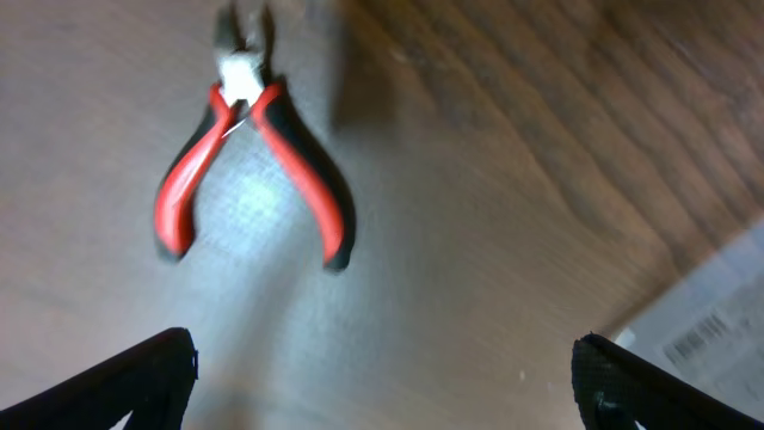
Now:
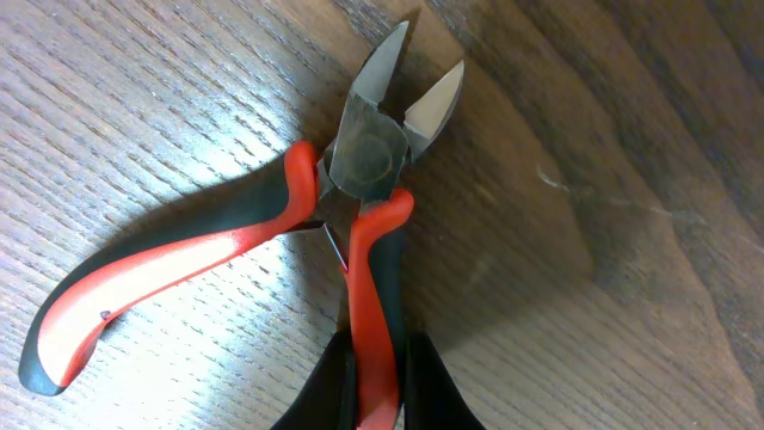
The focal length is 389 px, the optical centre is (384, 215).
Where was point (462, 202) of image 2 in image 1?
[354, 74]
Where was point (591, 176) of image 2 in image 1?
[422, 52]
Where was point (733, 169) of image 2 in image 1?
[500, 40]
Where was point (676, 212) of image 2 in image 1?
[476, 69]
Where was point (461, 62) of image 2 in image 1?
out of view
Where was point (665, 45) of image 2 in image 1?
out of view
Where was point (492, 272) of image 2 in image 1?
[380, 117]
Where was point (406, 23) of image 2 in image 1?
out of view
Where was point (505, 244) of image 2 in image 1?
[383, 98]
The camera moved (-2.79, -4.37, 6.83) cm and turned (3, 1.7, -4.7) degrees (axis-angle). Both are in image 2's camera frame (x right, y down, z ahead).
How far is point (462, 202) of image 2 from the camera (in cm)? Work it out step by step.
Same point in image 1: (354, 74)
Lens distortion: small
Corrected for the turn = (354, 74) rotated by (-3, -1.7, 4.7) degrees = (354, 94)
Disparity in x = 354 − 462 = -108 px
Pixels from centre = 354 − 384 = -30 px
Depth = (focal length × move right − pixels from centre × move ahead) / disparity = (389 × (-2.79) − (-30) × 6.83) / (-108) = (-1085.31 − (-204.9)) / (-108) = -880.41 / (-108) = 8.2 cm
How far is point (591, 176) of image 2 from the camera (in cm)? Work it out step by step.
Same point in image 1: (422, 52)
Lens distortion: small
Corrected for the turn = (422, 52) rotated by (-3, -1.7, 4.7) degrees = (422, 79)
Disparity in x = 422 − 591 = -169 px
Pixels from centre = 422 − 384 = 38 px
Depth = (focal length × move right − pixels from centre × move ahead) / disparity = (389 × (-2.79) − 38 × 6.83) / (-169) = (-1085.31 − 259.54) / (-169) = -1344.85 / (-169) = 8.0 cm
